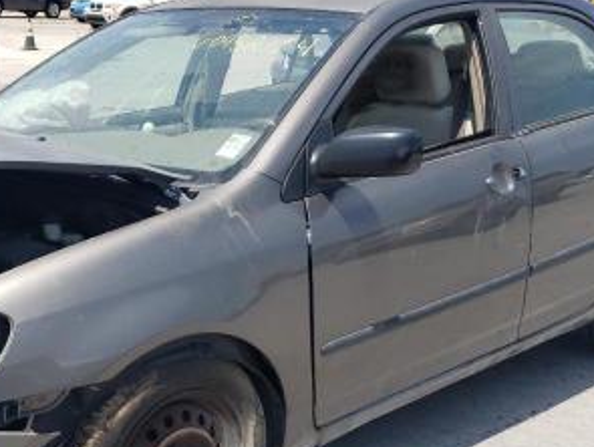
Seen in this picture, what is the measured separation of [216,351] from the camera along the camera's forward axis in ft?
9.50

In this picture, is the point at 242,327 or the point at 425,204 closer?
the point at 242,327

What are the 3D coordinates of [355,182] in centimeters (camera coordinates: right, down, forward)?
(18, -13, 333)

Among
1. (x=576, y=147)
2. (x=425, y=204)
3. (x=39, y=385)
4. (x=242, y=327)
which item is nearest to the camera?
(x=39, y=385)

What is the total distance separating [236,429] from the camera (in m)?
3.04

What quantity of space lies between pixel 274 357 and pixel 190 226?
0.47m

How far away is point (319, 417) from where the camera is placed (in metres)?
3.28

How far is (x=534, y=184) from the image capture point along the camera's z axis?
13.2 ft

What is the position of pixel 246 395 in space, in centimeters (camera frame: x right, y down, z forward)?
(-15, 50, 301)

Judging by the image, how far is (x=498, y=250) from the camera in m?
3.89

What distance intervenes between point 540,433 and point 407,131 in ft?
5.56

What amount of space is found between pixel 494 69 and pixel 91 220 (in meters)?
1.72

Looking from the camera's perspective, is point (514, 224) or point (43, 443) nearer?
point (43, 443)

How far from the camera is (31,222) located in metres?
3.31

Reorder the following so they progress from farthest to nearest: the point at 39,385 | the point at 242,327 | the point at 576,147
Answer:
the point at 576,147
the point at 242,327
the point at 39,385

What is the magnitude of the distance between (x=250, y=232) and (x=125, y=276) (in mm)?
454

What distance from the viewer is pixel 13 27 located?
35.8 meters

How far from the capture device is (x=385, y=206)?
3.40 m

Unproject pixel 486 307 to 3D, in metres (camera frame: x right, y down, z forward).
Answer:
(0.69, 0.31, 3.90)

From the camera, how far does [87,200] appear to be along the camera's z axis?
10.5 ft

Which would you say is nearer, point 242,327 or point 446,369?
point 242,327

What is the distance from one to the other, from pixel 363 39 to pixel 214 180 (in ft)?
2.57

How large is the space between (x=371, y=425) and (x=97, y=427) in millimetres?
1800
